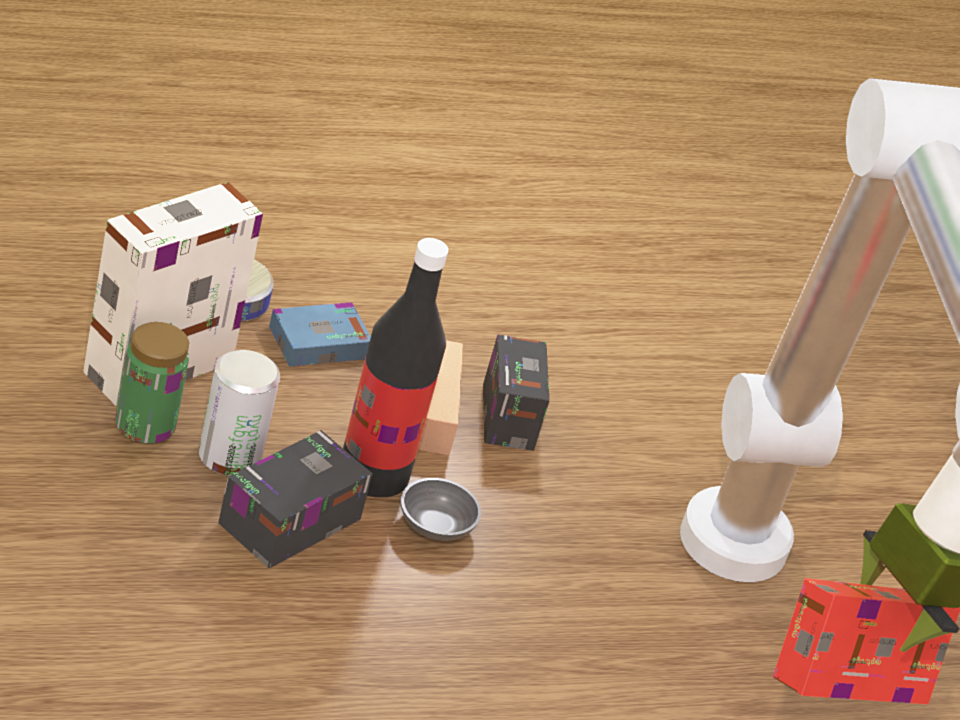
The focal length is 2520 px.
How far away does the can near (238, 411) sit from the point where this was shot? Give it in feet. Tell me briefly.
Answer: It's roughly 8.3 ft from the lens.
How far is the jar near (152, 382) from me, looking through this camera? Give it in feet. Tell me briefly.
Answer: It's about 8.3 ft away.
Less than 14 ft between the lens and the bowl near (440, 509)? Answer yes or no.
Answer: yes
Tell me how far into the scene the box near (320, 334) sits, measured from the camera. Give it in feet. Tell me briefly.
Answer: Roughly 9.0 ft from the viewpoint.
